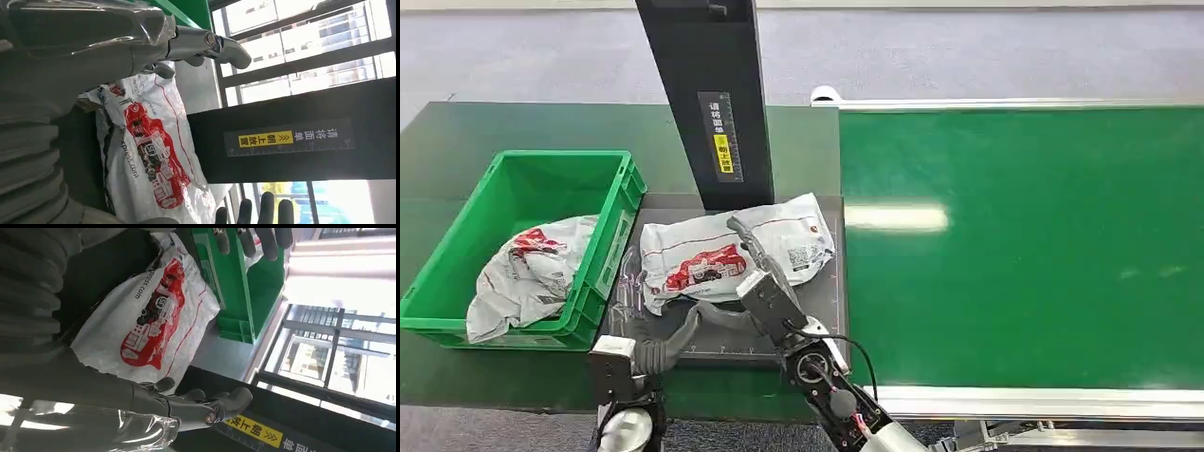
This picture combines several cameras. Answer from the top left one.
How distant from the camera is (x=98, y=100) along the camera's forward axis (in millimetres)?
192

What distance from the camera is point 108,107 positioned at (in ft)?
0.64

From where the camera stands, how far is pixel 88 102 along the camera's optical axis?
0.19 m

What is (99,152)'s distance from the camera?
0.23 meters

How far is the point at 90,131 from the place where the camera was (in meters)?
0.22

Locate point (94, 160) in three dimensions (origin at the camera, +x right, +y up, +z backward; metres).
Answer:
(-0.119, -0.053, -0.223)

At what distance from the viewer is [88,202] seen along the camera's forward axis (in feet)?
0.69

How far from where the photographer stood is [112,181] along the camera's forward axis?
0.688 feet

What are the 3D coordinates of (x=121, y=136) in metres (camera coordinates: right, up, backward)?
(-0.081, -0.024, -0.202)

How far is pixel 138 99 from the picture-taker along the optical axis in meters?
0.22

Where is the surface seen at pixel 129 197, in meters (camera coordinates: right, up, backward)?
(-0.076, -0.090, -0.210)

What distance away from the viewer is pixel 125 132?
0.657 ft
